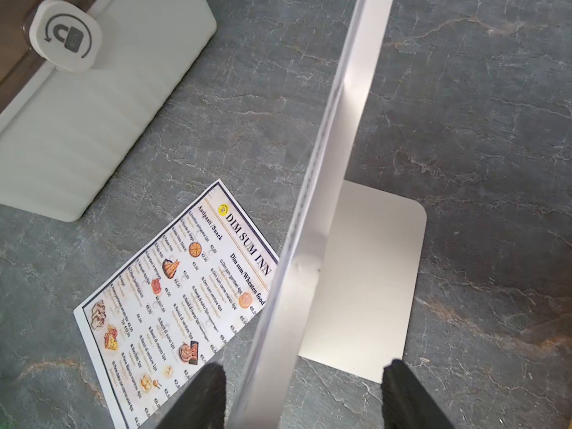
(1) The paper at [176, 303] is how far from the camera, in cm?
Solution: I'd estimate 31.6 cm.
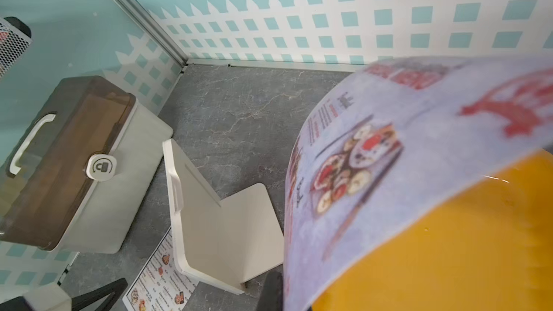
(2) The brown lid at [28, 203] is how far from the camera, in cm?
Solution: I'd estimate 42.6 cm.
